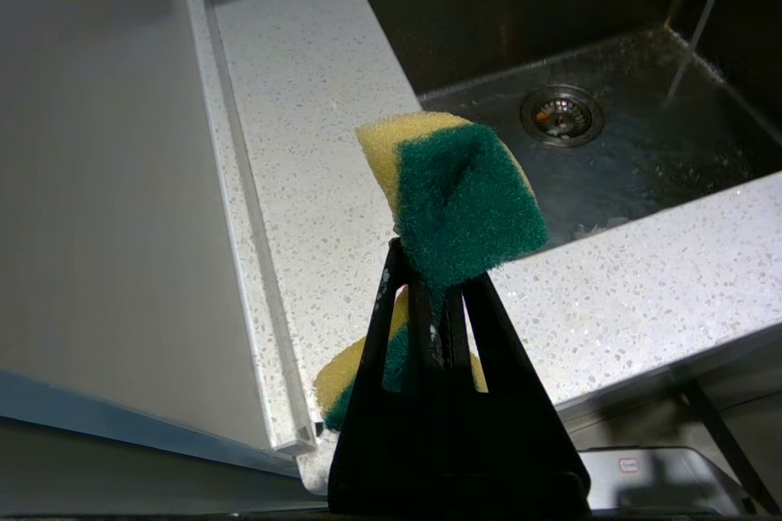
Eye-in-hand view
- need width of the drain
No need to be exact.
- 0.11 meters
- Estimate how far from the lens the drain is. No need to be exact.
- 0.68 meters
